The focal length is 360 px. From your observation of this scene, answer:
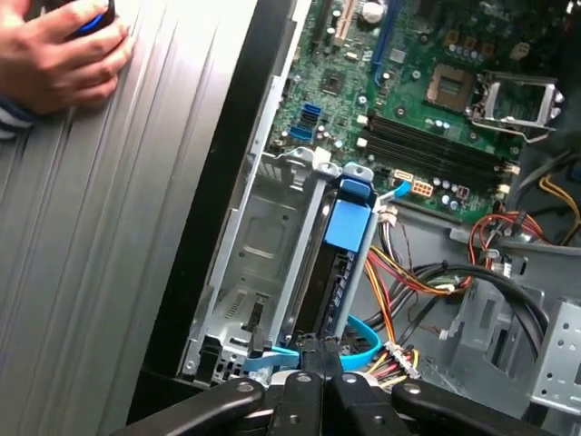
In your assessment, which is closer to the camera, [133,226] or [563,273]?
[563,273]

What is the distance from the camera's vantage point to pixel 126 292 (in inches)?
14.34

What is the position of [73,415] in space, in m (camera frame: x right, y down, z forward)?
(-0.223, 0.198, 0.365)

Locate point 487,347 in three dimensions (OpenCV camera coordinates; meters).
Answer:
(0.173, 0.109, 0.311)

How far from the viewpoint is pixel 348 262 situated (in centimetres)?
21.4

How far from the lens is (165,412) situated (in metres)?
0.09

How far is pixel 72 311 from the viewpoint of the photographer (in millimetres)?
364

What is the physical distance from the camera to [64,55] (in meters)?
0.31

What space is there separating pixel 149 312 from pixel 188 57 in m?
0.26

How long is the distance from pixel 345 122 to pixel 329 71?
0.05 metres

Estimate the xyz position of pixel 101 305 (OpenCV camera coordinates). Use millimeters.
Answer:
(-193, 85, 364)

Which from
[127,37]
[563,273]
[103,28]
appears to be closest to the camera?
[563,273]

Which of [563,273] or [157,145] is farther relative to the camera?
[157,145]

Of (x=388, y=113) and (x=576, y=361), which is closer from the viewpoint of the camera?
(x=576, y=361)

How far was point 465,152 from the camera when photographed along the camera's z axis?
344 millimetres

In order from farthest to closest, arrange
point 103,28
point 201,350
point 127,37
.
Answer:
point 127,37 → point 103,28 → point 201,350

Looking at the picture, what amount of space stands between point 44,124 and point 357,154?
0.32 meters

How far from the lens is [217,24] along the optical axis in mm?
361

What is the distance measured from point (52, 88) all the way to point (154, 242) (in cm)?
16.8

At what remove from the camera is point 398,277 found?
0.967 feet

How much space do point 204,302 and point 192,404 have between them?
102 millimetres

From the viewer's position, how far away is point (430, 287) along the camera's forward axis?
0.30 m

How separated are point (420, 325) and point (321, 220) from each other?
0.703ft
